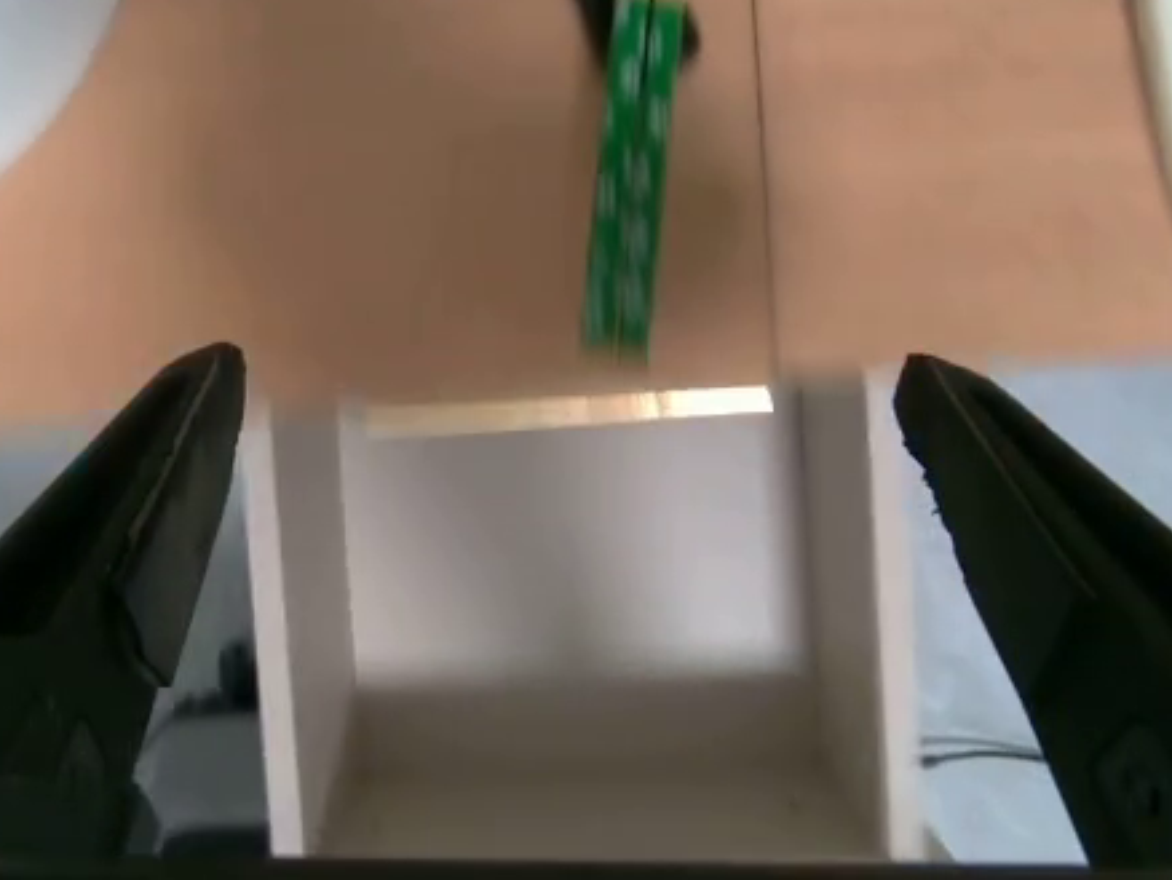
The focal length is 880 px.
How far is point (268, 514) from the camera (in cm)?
50.1
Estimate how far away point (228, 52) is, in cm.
21.7
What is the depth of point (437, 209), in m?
0.215
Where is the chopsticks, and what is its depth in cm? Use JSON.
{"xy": [630, 185], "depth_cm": 21.1}
